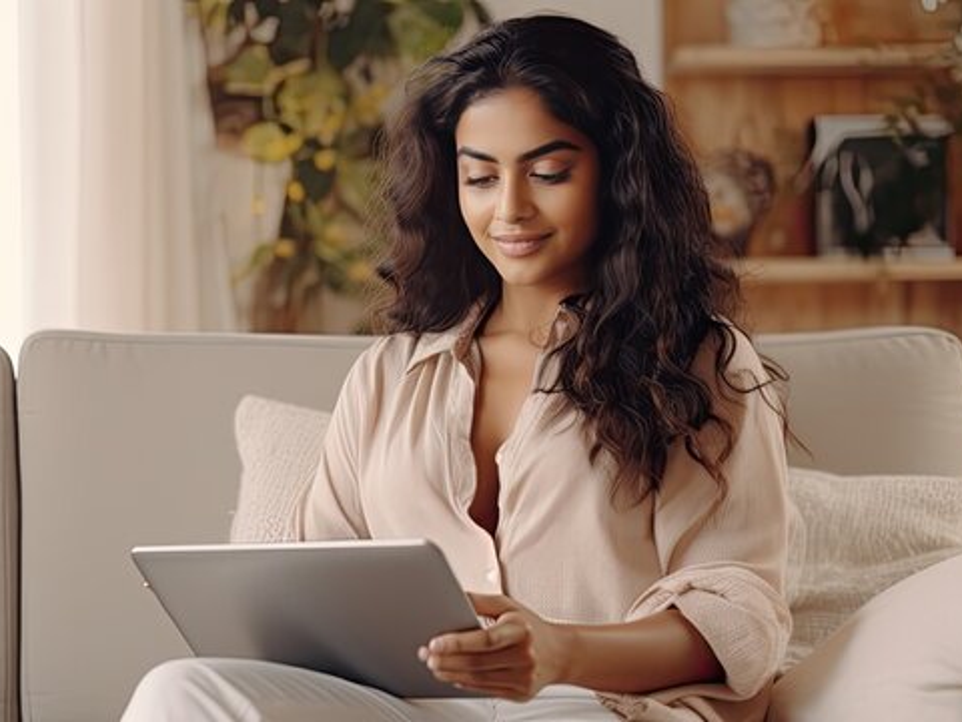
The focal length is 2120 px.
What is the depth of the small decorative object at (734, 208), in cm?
439.5
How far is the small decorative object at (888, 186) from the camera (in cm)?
437.9
